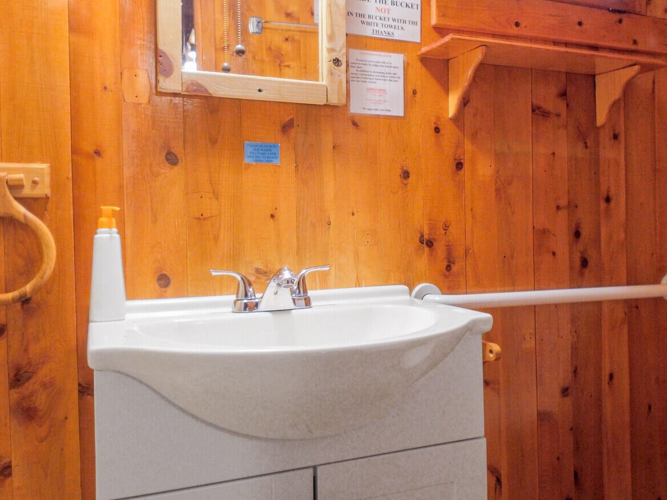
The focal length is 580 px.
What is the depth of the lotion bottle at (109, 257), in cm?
100.8
